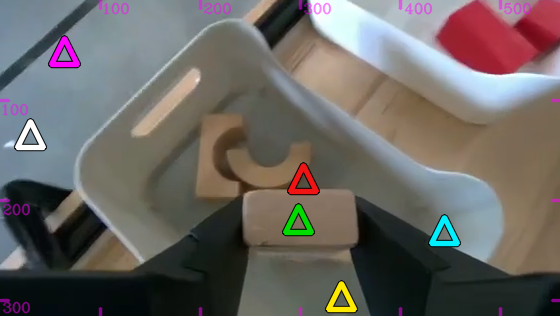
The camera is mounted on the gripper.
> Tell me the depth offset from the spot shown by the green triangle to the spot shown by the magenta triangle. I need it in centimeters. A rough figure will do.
139 centimeters
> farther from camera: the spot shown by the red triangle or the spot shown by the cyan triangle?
the spot shown by the red triangle
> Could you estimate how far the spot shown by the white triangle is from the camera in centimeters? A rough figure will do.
135 centimeters
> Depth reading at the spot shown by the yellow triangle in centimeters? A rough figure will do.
21 centimeters
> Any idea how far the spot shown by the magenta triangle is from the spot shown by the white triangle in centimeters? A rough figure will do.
44 centimeters
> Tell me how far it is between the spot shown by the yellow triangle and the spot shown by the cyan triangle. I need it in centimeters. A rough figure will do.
8 centimeters
